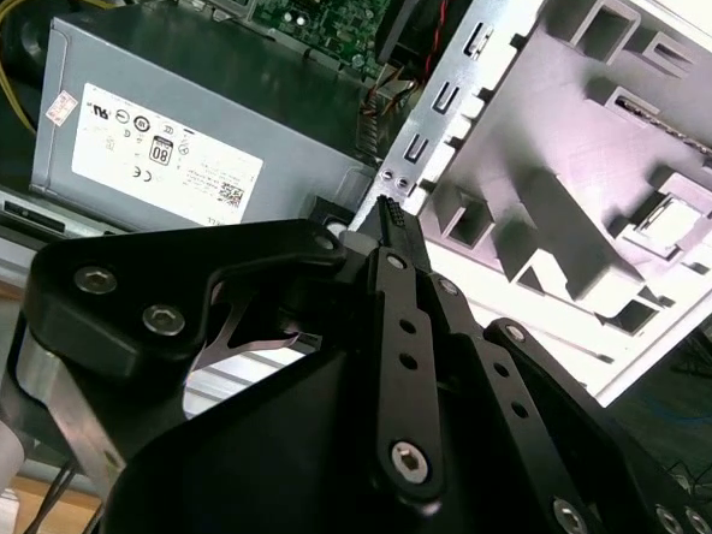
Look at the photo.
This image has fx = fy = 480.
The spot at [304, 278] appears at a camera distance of 11.2 cm.
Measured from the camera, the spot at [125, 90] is 19.2 cm away.
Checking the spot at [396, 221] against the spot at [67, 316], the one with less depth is the spot at [67, 316].
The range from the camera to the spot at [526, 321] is 45.2 cm.
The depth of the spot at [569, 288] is 26.6 cm.
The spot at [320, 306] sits 11.5 cm from the camera.
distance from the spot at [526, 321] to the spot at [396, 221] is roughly 34.0 cm
